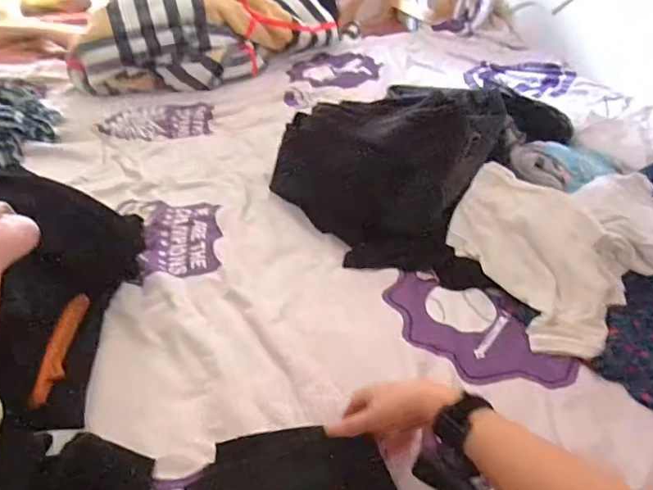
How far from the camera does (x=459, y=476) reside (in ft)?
1.519

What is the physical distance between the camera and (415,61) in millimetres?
1531

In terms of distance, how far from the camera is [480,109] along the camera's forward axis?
0.845m

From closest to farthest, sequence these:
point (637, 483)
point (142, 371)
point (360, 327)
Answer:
point (637, 483) < point (142, 371) < point (360, 327)

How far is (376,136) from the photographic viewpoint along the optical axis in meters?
0.906

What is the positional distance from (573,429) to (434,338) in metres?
0.197

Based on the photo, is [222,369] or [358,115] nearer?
[222,369]

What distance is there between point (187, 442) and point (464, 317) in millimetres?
404

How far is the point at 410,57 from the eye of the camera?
1.550m

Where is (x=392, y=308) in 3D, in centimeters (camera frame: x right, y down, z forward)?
(9.7, 9.3, 74.4)

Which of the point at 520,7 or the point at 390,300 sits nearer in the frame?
the point at 390,300

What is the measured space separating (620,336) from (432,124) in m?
0.431

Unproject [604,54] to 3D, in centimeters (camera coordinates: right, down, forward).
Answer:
(78.0, -53.5, 142.3)

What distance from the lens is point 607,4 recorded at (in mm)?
1333

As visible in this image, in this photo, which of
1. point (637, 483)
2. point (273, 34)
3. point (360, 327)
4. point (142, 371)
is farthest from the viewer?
point (273, 34)

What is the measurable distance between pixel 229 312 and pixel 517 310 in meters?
0.415

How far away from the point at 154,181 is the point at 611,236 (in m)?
0.826

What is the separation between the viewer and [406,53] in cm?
157.0

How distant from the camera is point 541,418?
592mm

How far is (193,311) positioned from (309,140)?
0.412m

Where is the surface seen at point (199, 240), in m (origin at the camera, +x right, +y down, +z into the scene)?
(-0.217, -0.008, 0.872)

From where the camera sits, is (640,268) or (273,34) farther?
(273,34)

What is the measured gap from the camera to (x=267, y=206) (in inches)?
38.26
